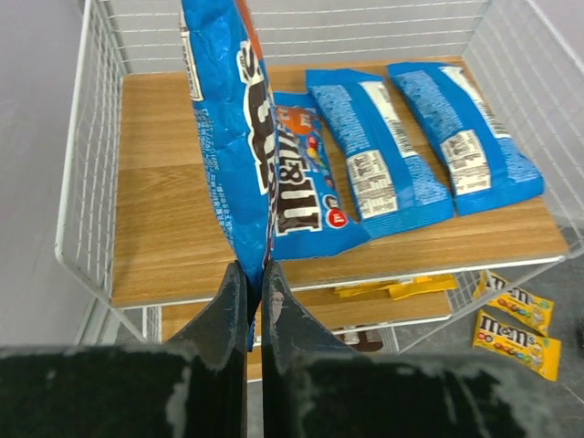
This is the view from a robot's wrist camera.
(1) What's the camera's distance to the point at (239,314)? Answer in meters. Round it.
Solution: 0.09 meters
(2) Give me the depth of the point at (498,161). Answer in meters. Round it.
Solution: 0.27 meters
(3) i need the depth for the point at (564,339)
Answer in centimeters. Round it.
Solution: 67 centimeters
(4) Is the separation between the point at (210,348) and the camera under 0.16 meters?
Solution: Yes
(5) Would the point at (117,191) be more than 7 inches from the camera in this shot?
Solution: Yes
